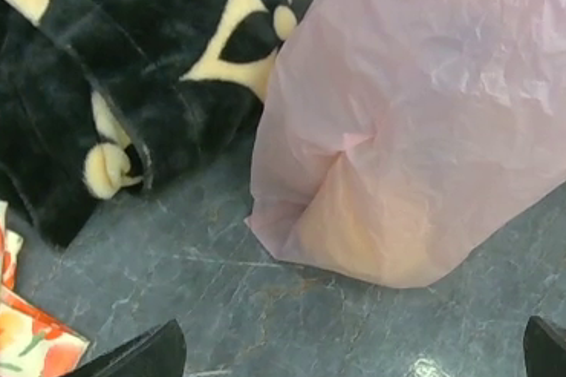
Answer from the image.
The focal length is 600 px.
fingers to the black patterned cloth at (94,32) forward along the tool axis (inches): 11
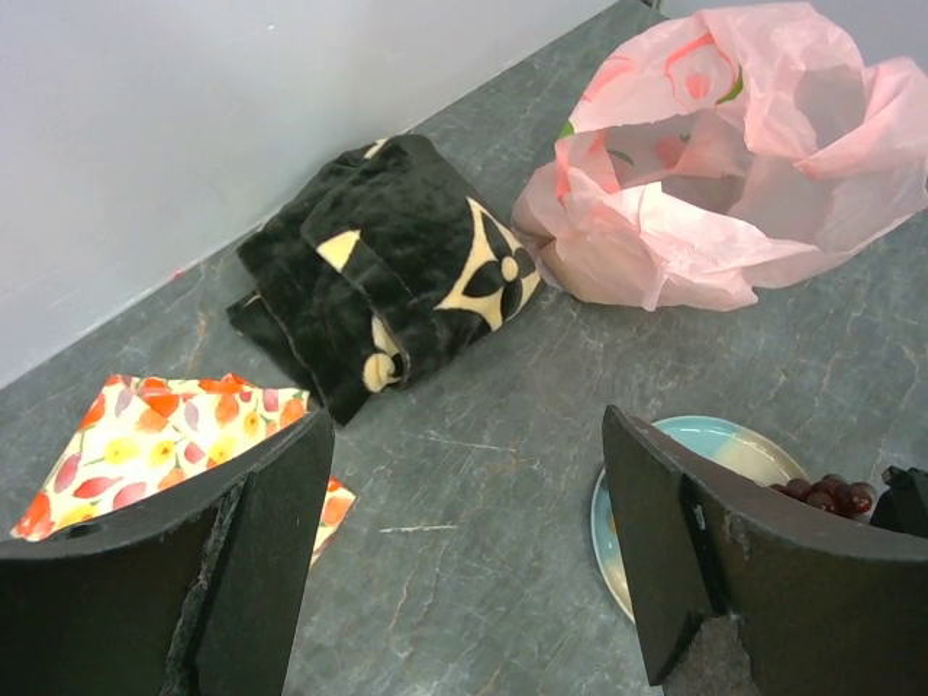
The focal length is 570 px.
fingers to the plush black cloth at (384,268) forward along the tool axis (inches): 13
